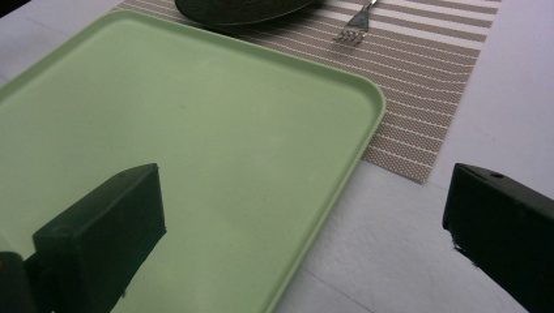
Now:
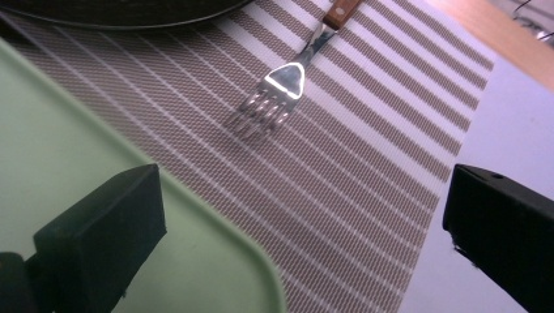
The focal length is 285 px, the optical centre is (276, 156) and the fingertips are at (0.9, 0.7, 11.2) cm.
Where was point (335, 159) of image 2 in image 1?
[398, 48]
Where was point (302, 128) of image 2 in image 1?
[374, 40]
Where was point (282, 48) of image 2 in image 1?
[352, 12]
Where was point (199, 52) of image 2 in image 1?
[310, 26]
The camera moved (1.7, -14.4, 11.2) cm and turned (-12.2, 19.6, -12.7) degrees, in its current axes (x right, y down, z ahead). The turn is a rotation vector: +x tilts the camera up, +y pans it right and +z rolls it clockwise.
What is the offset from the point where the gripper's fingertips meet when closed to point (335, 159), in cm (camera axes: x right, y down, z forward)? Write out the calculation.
In image 1: (398, 48)
Lens distortion: small
Corrected for the turn = (398, 48) rotated by (12.2, -19.6, 12.7) degrees = (327, 7)
Parallax in y = 7 - 159 = -152 px
Pixels from centre = 7 - 156 = -149 px
Depth = (focal length × move down - pixels from centre × move ahead) / parallax = (285 × (-14.4) - (-149) × 11.2) / (-152) = (-4104 - (-1668.8)) / (-152) = -2435.2 / (-152) = 16.0 cm
Right of the camera = (x - centre x) × depth / focal length = (335 - 276) × 16.0 / 285 = 3.3 cm
Down from the camera = (y - centre y) × depth / focal length = (159 - 156) × 16.0 / 285 = 0.2 cm
From the fingertips = (right, down, depth) - fingertips = (3.3, 0.2, 16.0) - (0.9, 0.7, 11.2) = (2.4, -0.5, 4.8) cm
Would the fingertips close on that exact spot? no
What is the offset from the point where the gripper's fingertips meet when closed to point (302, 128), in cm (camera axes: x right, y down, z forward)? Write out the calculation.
In image 1: (374, 40)
Lens distortion: small
Corrected for the turn = (374, 40) rotated by (12.2, -19.6, 12.7) degrees = (308, -11)
Parallax in y = -11 - 128 = -139 px
Pixels from centre = -11 - 156 = -167 px
Depth = (focal length × move down - pixels from centre × move ahead) / parallax = (285 × (-14.4) - (-167) × 11.2) / (-139) = (-4104 - (-1870.4)) / (-139) = -2233.6 / (-139) = 16.1 cm
Right of the camera = (x - centre x) × depth / focal length = (302 - 276) × 16.1 / 285 = 1.5 cm
Down from the camera = (y - centre y) × depth / focal length = (128 - 156) × 16.1 / 285 = -1.6 cm
From the fingertips = (right, down, depth) - fingertips = (1.5, -1.6, 16.1) - (0.9, 0.7, 11.2) = (0.6, -2.3, 4.9) cm
Would the fingertips close on that exact spot? no
